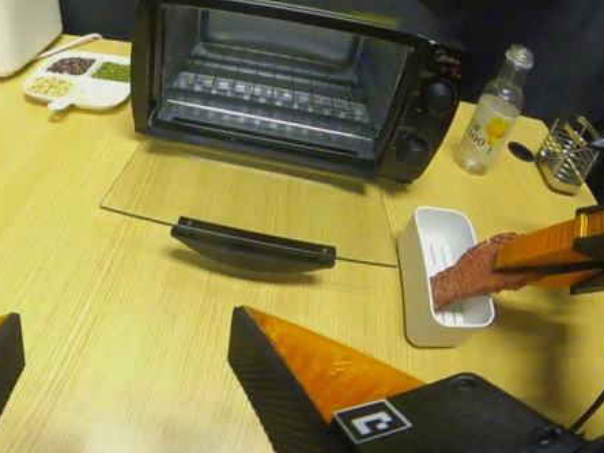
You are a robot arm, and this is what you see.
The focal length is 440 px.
Query: Looking at this photo, what's the depth of the white toaster at (0,17)? Answer in a sentence.
Result: It's 384 mm away.
Query: Find the depth of the white tray at (426,319). Tell me briefly.
Result: 347 mm or so.
Query: Going by depth from the camera, is the black electric oven at (295,80) the nearer one relative to the spot at (31,347)? Answer yes or no.
Result: No
Query: Tell me the distance from the viewpoint to the divided snack dish at (79,80). Tell me briefly.
Result: Roughly 482 mm.
Query: If I drew a straight line from the small bottle at (489,117) to the spot at (438,49), how long would it be? Tell me briefly.
Result: About 180 mm apart.
Query: Which lies at a shorter distance from the camera: the small bottle at (489,117) or the spot at (438,49)? Tell me briefly.
Result: Should be the spot at (438,49).
Query: Is the spot at (55,89) more remote from the camera than the spot at (429,98)? Answer yes or no.
Result: Yes
Query: Is the spot at (346,250) in excess of 680 mm from the lens? Answer yes or no.
Result: No
